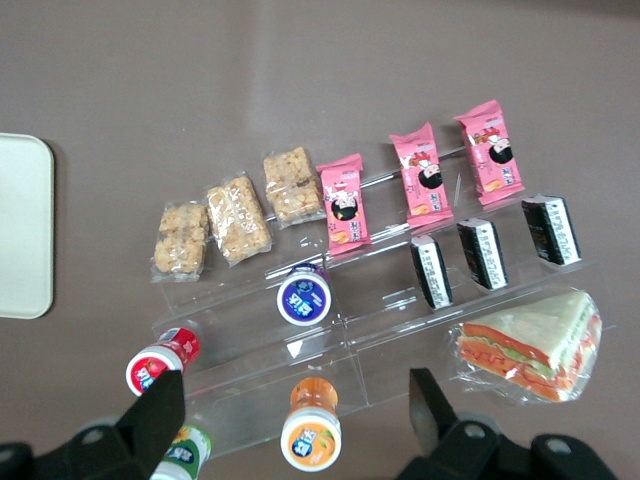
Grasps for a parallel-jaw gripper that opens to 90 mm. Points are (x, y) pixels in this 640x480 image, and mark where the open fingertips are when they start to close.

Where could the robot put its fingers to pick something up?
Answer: [[456, 171], [513, 143]]

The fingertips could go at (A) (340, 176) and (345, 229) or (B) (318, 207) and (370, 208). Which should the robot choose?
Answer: B

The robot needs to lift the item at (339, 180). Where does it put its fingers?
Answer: [[318, 207], [368, 200]]

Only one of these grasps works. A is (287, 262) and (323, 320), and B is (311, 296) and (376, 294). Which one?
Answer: A

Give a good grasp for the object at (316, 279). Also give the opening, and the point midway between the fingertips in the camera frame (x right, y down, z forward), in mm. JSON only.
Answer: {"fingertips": [[272, 284], [339, 300]], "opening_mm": 76, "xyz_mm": [-20, 57, 426]}

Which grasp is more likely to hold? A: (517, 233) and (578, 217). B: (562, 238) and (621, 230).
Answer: A

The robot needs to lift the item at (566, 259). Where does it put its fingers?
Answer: [[517, 221], [582, 245]]

